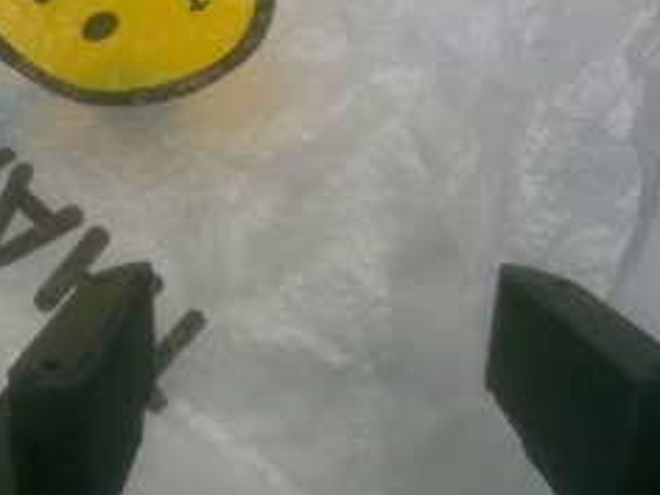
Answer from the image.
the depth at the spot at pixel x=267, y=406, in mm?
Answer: approx. 158mm
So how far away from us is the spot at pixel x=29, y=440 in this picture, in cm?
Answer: approx. 6.5cm
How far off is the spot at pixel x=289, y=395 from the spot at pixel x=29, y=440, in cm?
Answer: approx. 9.9cm
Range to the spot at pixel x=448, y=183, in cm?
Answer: approx. 18.9cm
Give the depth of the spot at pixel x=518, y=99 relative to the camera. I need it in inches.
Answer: approx. 7.9in
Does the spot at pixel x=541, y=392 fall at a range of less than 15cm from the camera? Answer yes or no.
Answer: yes
